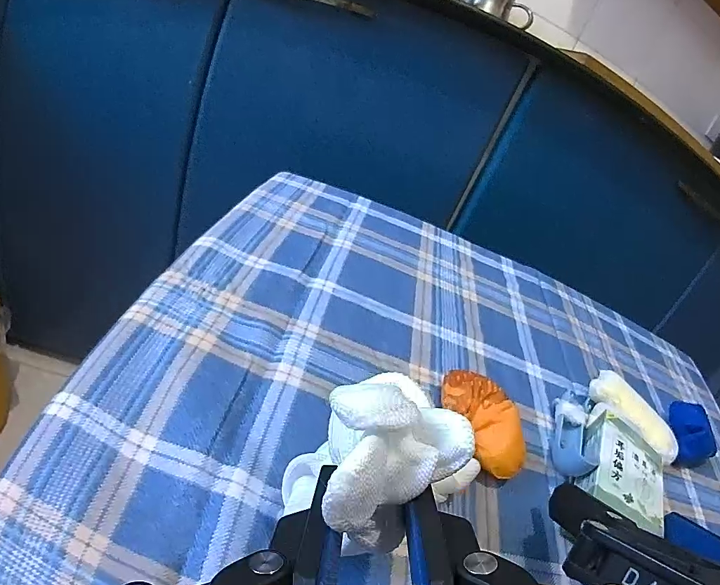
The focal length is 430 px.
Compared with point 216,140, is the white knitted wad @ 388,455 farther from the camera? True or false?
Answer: false
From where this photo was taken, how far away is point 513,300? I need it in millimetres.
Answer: 358 millimetres
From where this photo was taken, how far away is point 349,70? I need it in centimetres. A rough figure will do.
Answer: 49 centimetres
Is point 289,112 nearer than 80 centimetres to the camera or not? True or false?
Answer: true
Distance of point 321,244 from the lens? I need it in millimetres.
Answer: 322 millimetres
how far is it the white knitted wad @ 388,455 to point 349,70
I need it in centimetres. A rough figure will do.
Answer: 50 centimetres
